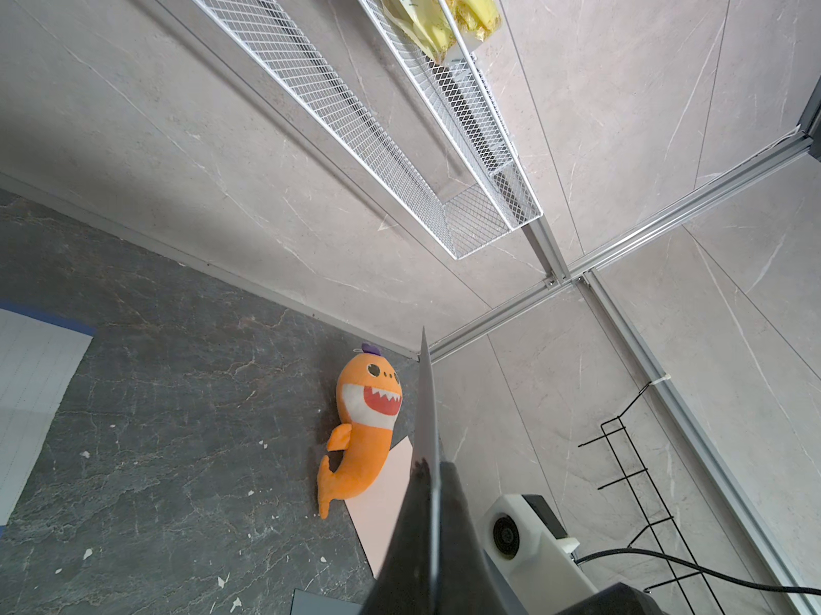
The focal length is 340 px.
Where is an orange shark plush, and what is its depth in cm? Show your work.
Location: (368, 387)
Edge pixels: (334, 428), (391, 440)
Span in the image = sqrt((391 - 334)^2 + (440 - 428)^2) = 58 px
True span: about 8.5 cm
Distance = focal length * true span / span in the image = 340 * 8.5 / 58 = 49.8 cm
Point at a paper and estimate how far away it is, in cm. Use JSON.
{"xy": [375, 507], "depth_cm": 52.6}
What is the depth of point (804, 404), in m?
0.581
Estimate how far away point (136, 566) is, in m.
0.279
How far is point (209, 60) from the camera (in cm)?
33.4
